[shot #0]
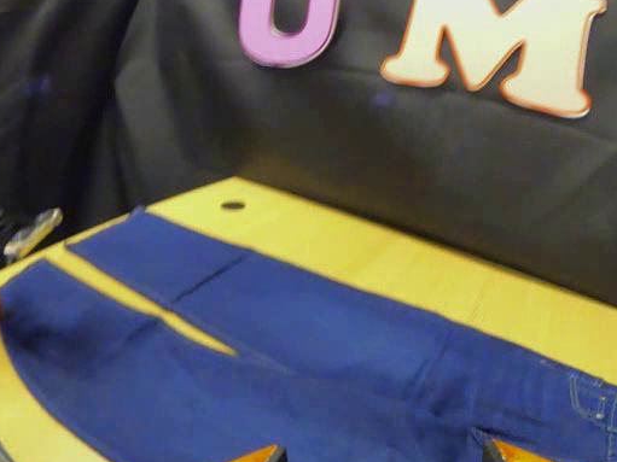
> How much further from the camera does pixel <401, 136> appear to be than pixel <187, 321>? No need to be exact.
~17cm
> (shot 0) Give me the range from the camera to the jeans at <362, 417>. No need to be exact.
~34cm
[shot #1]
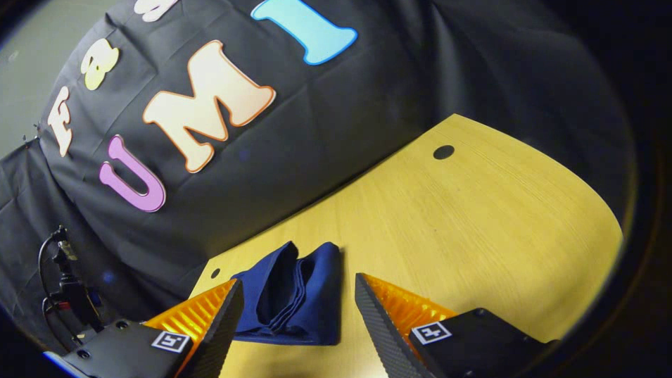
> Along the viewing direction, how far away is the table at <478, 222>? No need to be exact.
~35cm
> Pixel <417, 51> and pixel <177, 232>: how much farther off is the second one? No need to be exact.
~14cm
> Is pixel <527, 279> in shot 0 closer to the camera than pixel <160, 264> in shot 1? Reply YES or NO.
YES
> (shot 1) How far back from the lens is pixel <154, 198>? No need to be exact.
~60cm
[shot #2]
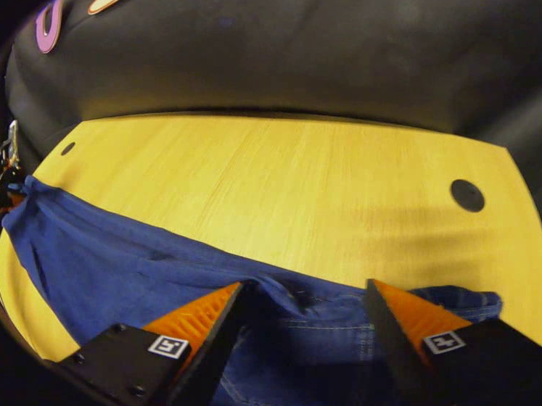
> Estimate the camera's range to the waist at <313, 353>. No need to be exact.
~14cm
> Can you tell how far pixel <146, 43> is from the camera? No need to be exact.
~23cm
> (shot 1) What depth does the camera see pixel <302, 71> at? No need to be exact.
~54cm
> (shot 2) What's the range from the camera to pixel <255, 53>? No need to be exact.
~25cm
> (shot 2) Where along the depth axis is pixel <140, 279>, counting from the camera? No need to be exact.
~20cm
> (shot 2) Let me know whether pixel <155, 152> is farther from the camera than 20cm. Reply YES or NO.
YES
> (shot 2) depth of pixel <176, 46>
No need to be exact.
~24cm
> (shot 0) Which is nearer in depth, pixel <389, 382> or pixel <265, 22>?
pixel <389, 382>
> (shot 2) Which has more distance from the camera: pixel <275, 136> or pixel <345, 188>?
pixel <275, 136>
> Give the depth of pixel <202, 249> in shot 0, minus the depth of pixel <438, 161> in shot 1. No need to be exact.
11cm
